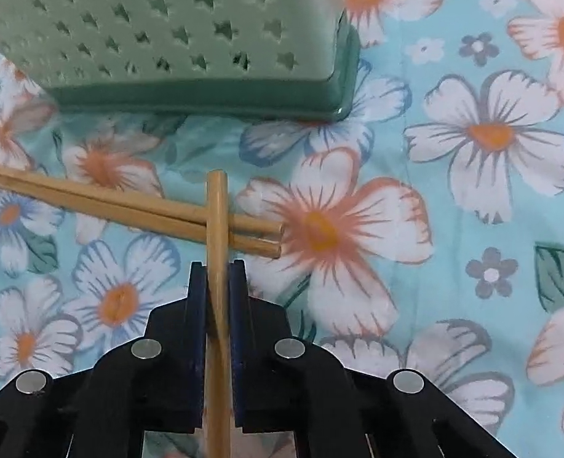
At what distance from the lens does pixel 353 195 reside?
128mm

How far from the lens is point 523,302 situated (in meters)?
0.100

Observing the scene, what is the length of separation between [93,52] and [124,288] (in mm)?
101

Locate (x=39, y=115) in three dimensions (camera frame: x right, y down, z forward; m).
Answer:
(-0.141, -0.064, 0.180)

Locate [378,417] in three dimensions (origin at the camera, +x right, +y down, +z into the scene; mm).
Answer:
(21, 40, 71)

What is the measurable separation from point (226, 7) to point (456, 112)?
0.290ft

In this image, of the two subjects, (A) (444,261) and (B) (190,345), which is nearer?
(B) (190,345)

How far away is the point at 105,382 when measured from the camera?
2.47 inches

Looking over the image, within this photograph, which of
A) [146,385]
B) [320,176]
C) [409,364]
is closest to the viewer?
[146,385]

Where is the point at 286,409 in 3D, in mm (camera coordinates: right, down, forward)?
(2, 36, 69)

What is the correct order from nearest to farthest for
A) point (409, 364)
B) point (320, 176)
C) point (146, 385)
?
point (146, 385) < point (409, 364) < point (320, 176)

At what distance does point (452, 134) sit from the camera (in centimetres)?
12.2

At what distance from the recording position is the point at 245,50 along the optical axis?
119 millimetres

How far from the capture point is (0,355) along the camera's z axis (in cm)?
14.4

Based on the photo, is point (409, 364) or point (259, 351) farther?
point (409, 364)

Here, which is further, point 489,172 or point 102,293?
point 102,293

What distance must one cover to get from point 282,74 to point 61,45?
99 mm

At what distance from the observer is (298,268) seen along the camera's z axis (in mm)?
125

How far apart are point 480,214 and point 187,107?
0.127m

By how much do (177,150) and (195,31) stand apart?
0.053 metres

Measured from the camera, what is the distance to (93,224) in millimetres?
151

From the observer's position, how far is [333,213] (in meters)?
0.128

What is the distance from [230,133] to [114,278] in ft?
0.250
